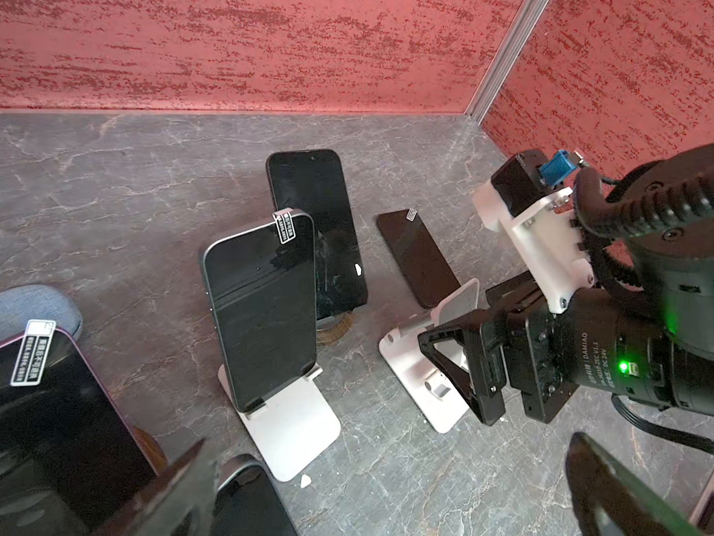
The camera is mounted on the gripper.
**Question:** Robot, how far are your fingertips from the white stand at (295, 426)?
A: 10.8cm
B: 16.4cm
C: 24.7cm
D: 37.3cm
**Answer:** C

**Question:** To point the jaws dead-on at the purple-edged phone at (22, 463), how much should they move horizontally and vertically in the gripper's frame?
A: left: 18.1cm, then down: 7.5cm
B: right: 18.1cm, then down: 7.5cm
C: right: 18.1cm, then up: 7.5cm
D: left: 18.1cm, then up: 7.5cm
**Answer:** A

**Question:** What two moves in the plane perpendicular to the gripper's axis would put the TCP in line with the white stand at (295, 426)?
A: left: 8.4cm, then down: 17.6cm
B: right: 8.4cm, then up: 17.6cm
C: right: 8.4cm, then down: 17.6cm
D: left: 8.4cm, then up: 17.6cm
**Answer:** A

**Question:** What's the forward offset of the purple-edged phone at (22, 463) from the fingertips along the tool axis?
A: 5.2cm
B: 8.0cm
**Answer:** A

